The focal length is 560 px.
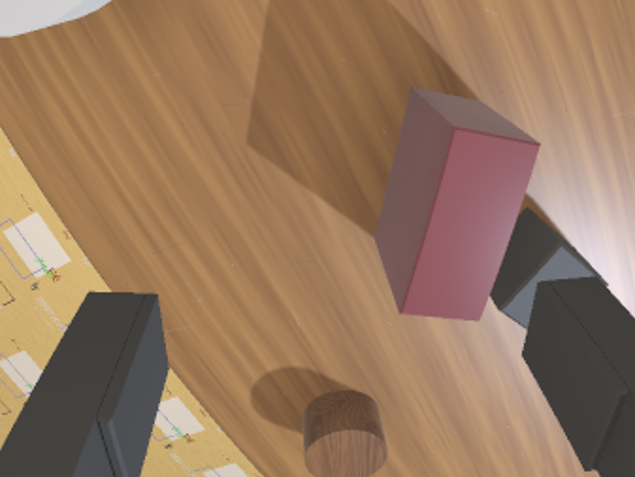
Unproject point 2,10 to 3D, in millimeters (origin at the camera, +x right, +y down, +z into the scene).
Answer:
(-113, -80, 168)

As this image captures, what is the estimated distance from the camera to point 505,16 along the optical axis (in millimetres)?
228

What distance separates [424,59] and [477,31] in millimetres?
28

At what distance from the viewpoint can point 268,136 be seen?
24.7cm

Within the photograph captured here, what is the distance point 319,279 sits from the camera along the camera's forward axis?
28.2 cm

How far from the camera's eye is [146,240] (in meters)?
0.266

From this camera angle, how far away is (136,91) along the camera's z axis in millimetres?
233

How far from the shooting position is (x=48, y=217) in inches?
42.23

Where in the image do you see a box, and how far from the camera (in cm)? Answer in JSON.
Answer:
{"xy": [451, 204], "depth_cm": 19.5}

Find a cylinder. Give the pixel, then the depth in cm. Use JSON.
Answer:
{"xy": [343, 436], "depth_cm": 29.0}

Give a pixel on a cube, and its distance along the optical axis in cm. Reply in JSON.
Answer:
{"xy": [534, 264], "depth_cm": 24.3}

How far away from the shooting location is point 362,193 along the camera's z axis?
0.861ft

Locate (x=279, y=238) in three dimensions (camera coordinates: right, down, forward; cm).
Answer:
(-1.8, 0.0, 27.0)

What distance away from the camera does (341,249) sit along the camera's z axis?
0.275 meters
